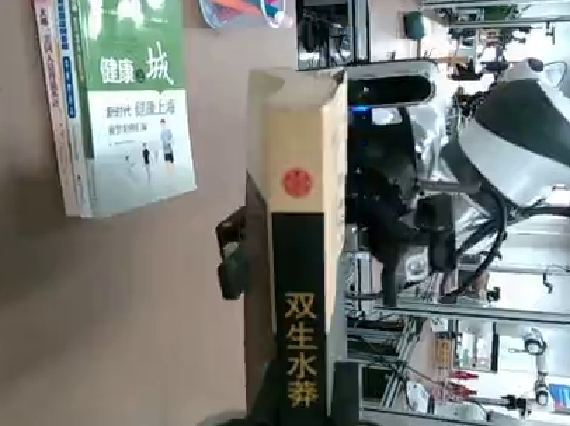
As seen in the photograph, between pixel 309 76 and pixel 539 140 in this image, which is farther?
pixel 539 140

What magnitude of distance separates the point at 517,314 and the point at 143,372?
150.3 cm

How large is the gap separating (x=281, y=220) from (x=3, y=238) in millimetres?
491

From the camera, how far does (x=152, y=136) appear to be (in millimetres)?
638

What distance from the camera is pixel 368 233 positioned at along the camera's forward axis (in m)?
0.408

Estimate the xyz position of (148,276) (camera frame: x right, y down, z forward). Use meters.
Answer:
(-0.172, 0.082, 0.716)

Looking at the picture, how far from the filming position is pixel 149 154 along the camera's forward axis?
63.5 centimetres

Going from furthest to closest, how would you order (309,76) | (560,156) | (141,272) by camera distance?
(141,272), (560,156), (309,76)

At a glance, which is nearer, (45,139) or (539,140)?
(539,140)

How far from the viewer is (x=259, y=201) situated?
0.349 ft

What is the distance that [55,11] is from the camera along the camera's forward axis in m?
0.534

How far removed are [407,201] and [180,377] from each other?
52.3 centimetres

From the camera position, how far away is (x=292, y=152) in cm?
9.4

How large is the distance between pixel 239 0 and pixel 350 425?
76.8cm

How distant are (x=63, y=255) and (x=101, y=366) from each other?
0.145 m

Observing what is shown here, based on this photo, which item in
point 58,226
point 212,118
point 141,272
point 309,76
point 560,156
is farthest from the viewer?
point 212,118

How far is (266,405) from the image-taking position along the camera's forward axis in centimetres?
12.3

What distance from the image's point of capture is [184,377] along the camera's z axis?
2.629 feet

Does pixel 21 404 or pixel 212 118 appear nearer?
pixel 21 404

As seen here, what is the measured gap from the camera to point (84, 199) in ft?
1.874

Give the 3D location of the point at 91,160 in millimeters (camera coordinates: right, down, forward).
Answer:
(-188, -52, 558)

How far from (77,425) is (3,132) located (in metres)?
0.319

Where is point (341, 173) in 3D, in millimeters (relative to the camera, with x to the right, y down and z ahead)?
(14, -10, 134)
